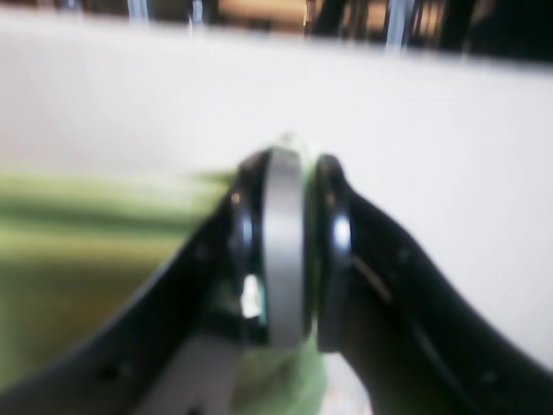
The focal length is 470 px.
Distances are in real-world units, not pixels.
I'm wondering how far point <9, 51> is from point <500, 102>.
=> roughly 17.5 in
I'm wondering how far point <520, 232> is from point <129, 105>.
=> roughly 16.3 in
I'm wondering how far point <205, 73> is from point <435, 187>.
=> roughly 9.7 in
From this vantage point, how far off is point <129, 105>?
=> Around 18.1 in.
